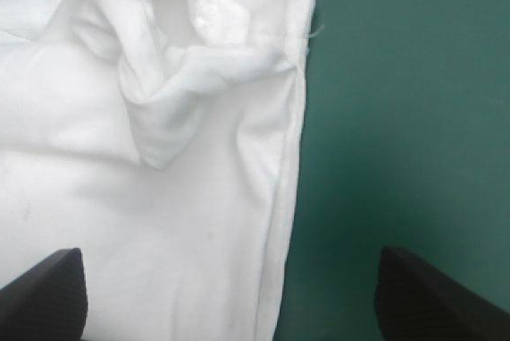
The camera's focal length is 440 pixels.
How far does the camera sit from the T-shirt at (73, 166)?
Around 208 mm

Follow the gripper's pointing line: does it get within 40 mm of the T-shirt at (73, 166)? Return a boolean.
False

